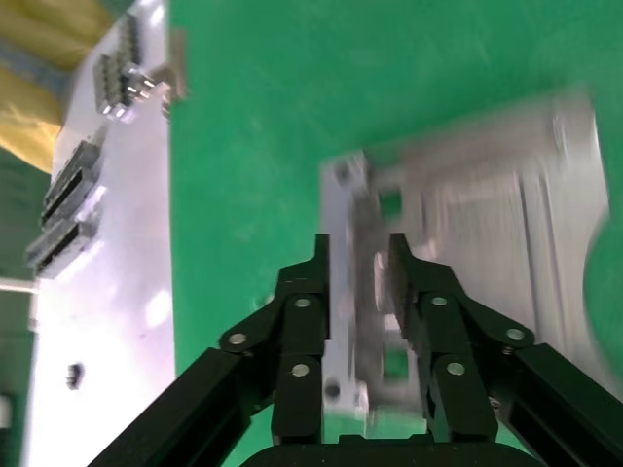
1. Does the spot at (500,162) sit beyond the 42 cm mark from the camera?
no
